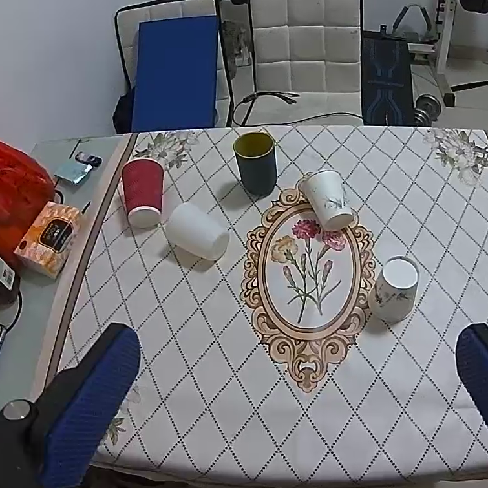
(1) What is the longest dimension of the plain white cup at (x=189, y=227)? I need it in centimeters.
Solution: 11.3 centimeters
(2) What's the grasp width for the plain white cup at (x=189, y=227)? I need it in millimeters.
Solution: 69 millimeters
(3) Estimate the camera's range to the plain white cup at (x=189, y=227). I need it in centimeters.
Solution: 65.1 centimeters
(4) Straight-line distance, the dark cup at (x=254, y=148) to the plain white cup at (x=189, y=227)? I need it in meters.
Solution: 0.198 meters
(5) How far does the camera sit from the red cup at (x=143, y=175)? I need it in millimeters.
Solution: 729 millimeters
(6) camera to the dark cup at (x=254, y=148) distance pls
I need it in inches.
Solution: 29.2 inches
